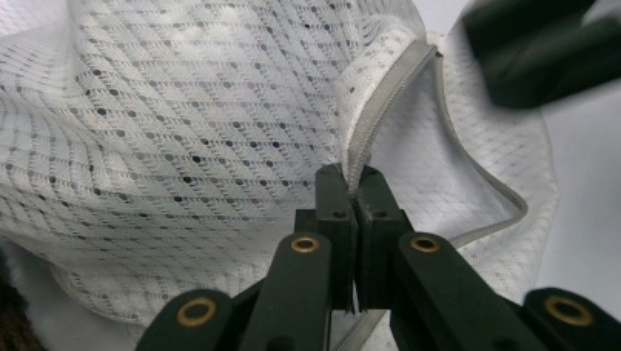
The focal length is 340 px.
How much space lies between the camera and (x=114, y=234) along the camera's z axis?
98mm

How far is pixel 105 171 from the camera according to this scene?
10.4 centimetres

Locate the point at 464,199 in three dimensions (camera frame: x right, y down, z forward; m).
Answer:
(0.074, 0.012, 0.161)

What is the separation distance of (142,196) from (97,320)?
6.4 centimetres

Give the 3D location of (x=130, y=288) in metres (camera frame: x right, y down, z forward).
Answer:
(-0.060, 0.038, 0.112)

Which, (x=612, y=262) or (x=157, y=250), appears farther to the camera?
(x=612, y=262)

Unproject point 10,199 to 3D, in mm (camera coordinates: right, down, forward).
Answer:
(-81, 6, 89)

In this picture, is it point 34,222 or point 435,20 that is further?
point 435,20

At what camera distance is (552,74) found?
0.273 ft

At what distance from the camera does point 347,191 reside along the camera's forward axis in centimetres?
8.9

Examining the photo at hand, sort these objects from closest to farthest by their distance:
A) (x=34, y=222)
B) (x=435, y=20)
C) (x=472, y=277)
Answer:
(x=472, y=277) < (x=34, y=222) < (x=435, y=20)

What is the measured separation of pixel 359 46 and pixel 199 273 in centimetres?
9.5

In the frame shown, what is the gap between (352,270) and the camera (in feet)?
0.256

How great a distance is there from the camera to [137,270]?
0.366 feet

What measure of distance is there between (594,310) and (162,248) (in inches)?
4.17

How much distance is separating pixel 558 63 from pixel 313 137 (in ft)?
0.218

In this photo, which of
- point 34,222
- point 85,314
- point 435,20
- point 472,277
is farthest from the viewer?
point 435,20

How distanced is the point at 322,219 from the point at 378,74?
4.9 centimetres

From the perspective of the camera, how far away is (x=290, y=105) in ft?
0.360

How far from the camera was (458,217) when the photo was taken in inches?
6.17

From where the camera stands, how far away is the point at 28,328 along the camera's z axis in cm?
12.4

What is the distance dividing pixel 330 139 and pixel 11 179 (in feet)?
0.289
